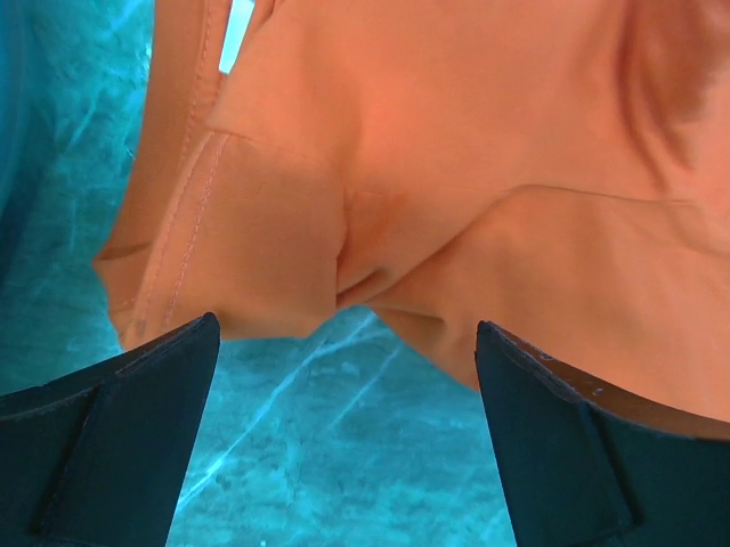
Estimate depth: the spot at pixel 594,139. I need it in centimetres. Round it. Approx. 19 centimetres
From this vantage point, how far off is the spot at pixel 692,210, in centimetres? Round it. Approx. 20 centimetres
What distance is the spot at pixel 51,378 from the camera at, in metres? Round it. Approx. 0.18 metres
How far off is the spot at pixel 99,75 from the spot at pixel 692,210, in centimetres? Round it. Approx. 26 centimetres
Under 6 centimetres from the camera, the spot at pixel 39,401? No
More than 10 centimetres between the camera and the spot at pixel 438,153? Yes
